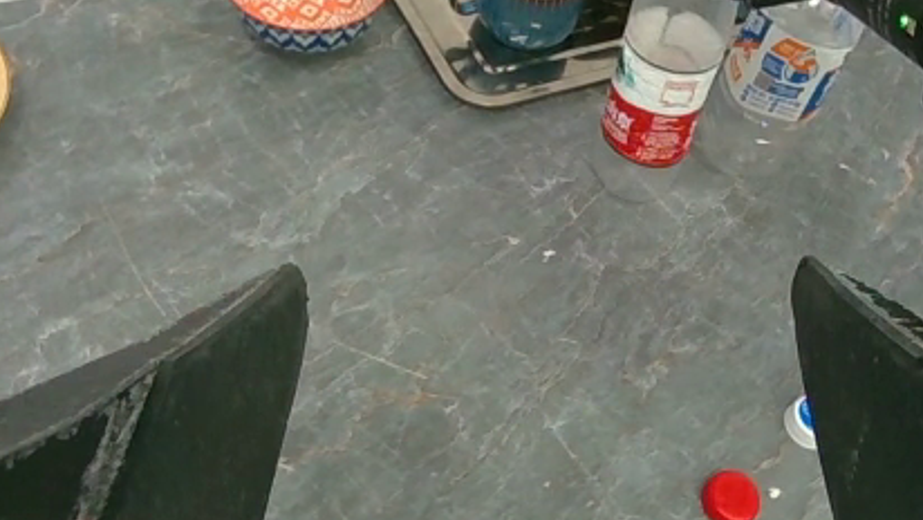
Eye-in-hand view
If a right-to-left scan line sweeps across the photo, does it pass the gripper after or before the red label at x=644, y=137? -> after
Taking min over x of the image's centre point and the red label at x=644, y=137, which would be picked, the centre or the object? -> the centre
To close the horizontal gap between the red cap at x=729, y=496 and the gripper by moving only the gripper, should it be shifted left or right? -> right
